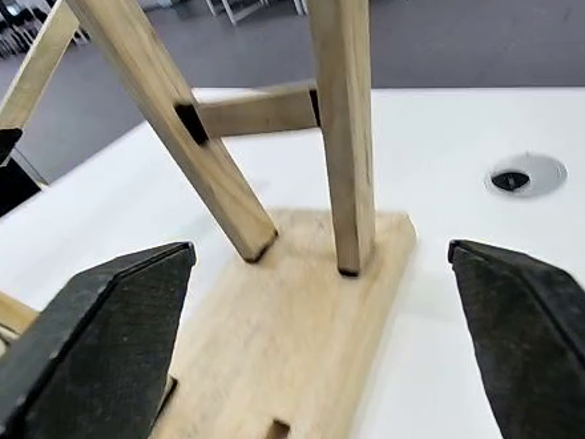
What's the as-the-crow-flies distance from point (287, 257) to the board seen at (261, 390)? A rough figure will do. 4 inches
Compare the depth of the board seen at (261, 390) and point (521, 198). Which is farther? point (521, 198)
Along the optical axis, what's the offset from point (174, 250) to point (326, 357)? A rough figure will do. 5 inches
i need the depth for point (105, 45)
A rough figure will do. 9 inches
